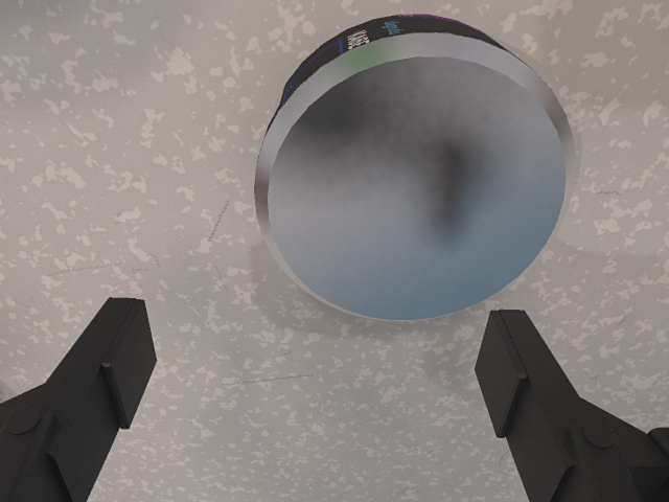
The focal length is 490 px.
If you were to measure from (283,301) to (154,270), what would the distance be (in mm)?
50

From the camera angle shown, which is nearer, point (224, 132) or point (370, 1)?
point (370, 1)

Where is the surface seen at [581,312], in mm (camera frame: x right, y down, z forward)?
(98, 24, 195)

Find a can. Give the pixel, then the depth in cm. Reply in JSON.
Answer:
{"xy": [412, 169], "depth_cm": 12.3}

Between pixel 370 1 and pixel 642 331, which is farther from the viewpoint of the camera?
pixel 642 331

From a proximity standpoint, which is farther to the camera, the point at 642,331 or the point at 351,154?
the point at 642,331

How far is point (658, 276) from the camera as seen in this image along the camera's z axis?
0.19 m

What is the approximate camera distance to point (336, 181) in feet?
0.41

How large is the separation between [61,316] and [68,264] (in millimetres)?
28

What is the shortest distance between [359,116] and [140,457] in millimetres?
216

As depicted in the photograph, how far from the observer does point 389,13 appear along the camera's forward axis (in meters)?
0.14

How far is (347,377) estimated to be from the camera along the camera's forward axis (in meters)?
0.22

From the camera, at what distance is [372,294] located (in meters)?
0.14

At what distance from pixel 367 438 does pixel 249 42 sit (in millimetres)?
186

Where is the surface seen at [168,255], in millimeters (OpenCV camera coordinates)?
(-60, 2, 179)

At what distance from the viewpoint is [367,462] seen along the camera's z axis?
0.25 metres

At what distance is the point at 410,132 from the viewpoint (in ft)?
0.39

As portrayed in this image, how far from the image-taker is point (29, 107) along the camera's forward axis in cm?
14.9
